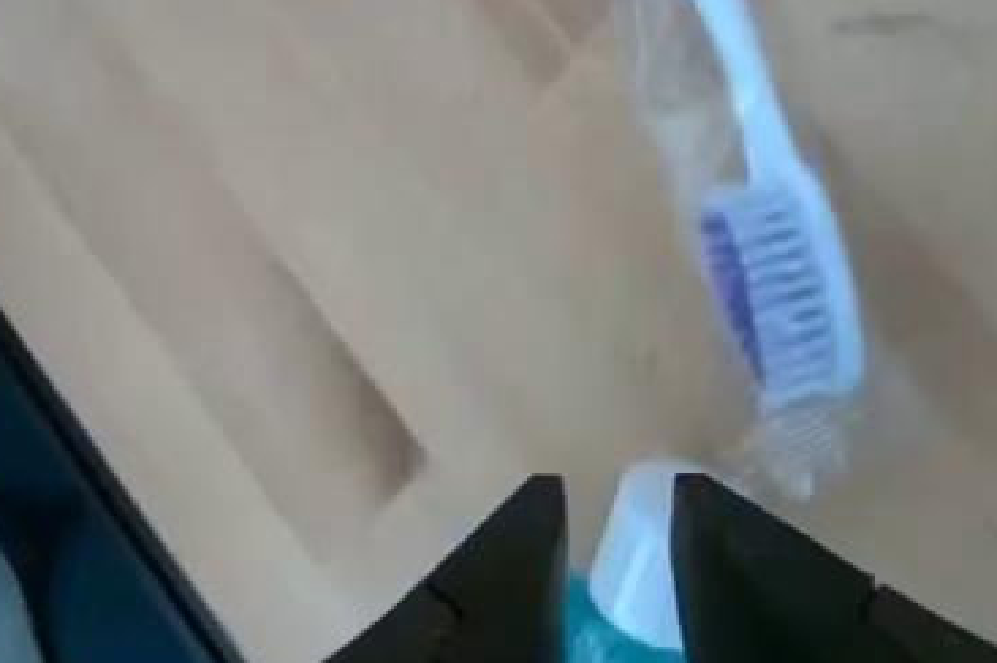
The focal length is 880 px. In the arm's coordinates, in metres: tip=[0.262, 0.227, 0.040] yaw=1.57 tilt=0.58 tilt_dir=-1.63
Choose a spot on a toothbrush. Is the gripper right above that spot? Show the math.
Toothbrush: pixel (778, 270)
Spot straight below the gripper: (733, 406)
Offset right in the image ≈ 0.007 m
Offset up in the image ≈ 0.024 m
Image right, in the arm's axes = (cos(yaw), sin(yaw)) = (cos(1.57), sin(1.57)) = (0.001, 1.000)
Image up, in the arm's axes = (-sin(yaw), cos(yaw)) = (-1.000, 0.001)
Move = offset right × image right + offset up × image up = 0.007 × (0.001, 1.000) + 0.024 × (-1.000, 0.001) = (-0.024, 0.007) m
Target = tip + move = (0.262, 0.227) + (-0.024, 0.007) = (0.238, 0.234) m
Distance to move = √((-0.024)² + 0.007²) = 0.025 m
Lined up (within 0.02 m)? 0.025 ≥ 0.02, so no
